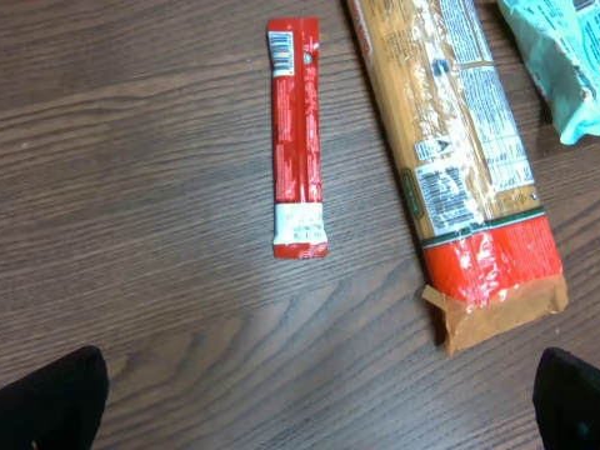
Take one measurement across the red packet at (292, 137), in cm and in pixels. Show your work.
Actual size ≈ 2.8 cm
Endpoints: (274, 138), (319, 137)
Apparent size = √((319 - 274)² + (138 - 137)²) = 45 px
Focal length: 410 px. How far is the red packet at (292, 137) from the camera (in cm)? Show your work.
Distance = focal length × actual size / apparent size = 410 × 2.8 / 45 = 25.5 cm
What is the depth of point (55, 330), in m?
0.229
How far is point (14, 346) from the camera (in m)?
0.225
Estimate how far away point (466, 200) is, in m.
0.245
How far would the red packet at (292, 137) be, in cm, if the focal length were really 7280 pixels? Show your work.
Distance = focal length × actual size / apparent size = 7280 × 2.8 / 45 = 453.0 cm
